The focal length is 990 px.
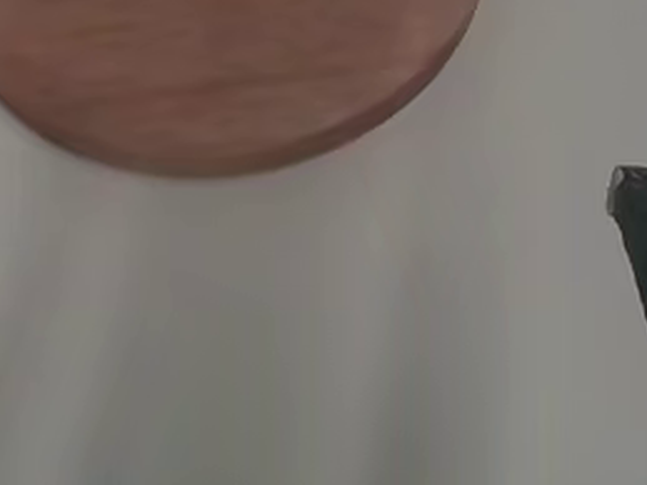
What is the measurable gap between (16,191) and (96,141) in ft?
0.081

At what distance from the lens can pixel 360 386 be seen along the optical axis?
0.208 meters

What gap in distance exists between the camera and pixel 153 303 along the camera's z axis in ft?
0.707

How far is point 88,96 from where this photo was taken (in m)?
0.223

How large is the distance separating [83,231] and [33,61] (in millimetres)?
43

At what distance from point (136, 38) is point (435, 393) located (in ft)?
0.343

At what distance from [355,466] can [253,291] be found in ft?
0.137

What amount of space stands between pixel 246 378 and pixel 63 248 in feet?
0.168

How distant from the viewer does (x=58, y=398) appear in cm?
20.7

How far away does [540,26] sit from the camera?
24.3cm

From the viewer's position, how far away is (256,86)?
22.3 cm

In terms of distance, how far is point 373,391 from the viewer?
0.208 metres

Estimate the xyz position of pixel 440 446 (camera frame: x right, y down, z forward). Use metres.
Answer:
(0.022, 0.039, 0.203)

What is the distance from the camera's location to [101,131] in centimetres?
21.9

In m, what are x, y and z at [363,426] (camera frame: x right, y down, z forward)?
(0.007, 0.036, 0.205)

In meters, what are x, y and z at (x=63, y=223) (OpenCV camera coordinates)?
(-0.060, -0.004, 0.224)

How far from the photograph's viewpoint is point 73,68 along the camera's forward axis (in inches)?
8.91

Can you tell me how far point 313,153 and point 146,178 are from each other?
3.9 cm
